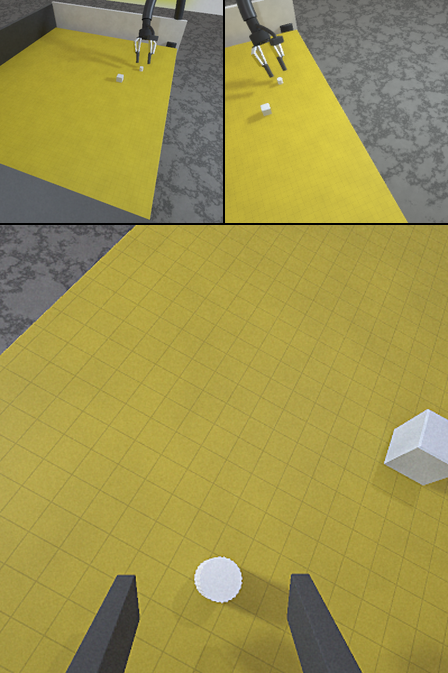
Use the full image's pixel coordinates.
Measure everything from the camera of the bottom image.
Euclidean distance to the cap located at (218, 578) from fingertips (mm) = 21
